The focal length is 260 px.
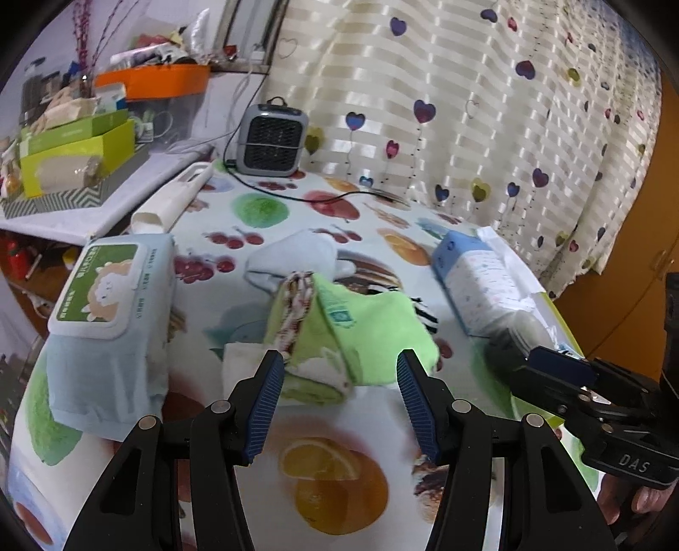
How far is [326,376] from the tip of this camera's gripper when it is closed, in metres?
0.02

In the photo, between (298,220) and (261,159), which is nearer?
(298,220)

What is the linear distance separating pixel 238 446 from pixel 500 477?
23.5cm

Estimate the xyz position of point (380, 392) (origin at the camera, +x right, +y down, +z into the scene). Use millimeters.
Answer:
(33, 85, 199)

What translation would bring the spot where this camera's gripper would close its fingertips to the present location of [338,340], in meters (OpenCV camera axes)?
(0.000, -0.002, 0.032)

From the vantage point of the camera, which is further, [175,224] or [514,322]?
[175,224]

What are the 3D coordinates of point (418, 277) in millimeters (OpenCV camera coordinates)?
(104, -14, 332)

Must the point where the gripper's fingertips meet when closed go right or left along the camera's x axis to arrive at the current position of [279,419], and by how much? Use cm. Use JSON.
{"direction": "left", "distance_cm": 4.1}

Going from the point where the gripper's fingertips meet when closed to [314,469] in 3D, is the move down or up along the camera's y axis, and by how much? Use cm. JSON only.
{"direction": "down", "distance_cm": 8.5}

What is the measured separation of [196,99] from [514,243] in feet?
3.63

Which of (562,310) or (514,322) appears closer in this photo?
(514,322)

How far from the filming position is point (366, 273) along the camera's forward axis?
30.7cm

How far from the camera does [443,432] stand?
67mm

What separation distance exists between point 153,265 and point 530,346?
33.6 centimetres

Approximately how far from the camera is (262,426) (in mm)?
80

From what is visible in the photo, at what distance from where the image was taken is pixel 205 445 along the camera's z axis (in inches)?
2.23

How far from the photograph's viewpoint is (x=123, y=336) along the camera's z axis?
106mm

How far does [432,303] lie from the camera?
302 mm

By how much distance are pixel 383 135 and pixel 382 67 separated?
0.18 meters

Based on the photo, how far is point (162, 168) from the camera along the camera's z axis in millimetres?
384

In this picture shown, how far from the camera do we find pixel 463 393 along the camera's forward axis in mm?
218

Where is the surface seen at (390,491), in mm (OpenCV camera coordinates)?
(36, 142, 140)

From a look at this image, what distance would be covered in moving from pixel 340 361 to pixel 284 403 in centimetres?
5.1

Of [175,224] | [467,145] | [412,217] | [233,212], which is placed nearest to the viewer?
[175,224]

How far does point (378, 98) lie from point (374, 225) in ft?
1.14

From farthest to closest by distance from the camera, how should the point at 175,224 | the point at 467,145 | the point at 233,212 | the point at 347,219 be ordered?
the point at 467,145 > the point at 347,219 > the point at 233,212 > the point at 175,224

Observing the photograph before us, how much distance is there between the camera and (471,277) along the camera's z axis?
10.94 inches
